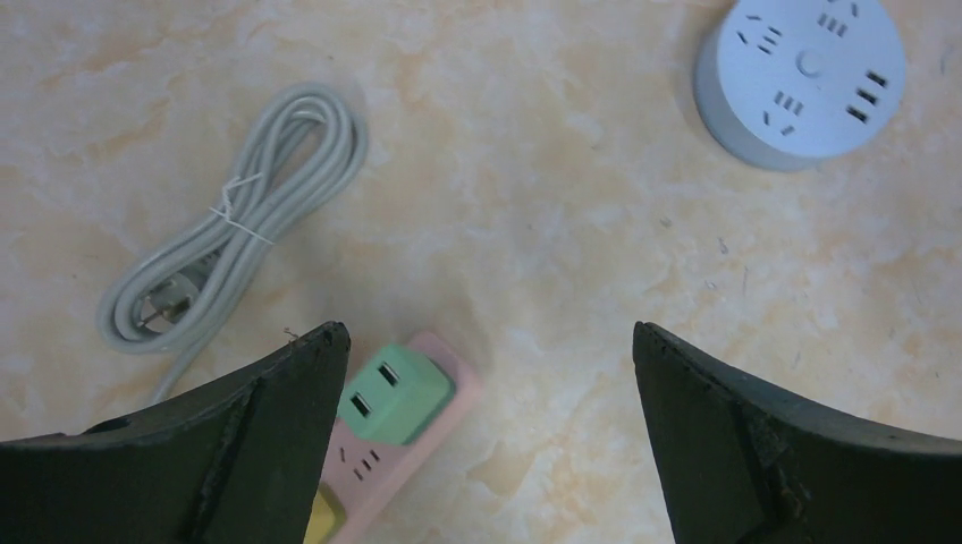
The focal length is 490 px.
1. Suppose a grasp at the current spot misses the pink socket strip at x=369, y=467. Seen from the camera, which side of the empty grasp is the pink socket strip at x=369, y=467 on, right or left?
left
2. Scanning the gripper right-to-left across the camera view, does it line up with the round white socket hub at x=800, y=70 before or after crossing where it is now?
before
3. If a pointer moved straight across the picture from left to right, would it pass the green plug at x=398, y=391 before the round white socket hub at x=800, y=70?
yes
